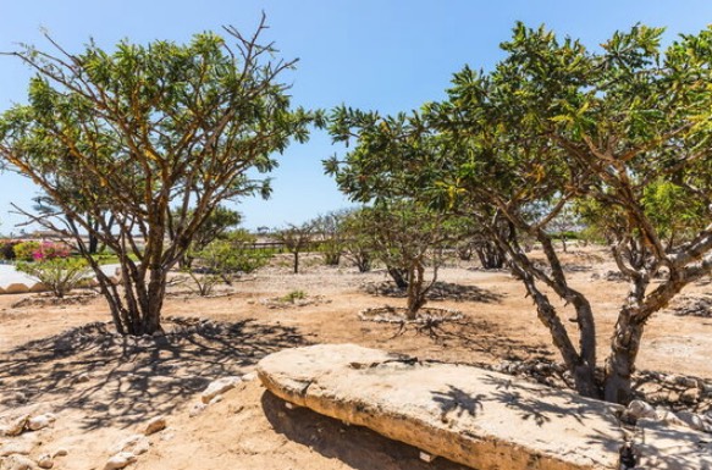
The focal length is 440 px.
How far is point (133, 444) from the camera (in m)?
4.56
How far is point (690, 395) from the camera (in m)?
5.77
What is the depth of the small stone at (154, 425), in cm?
504.1
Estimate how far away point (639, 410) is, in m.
3.92
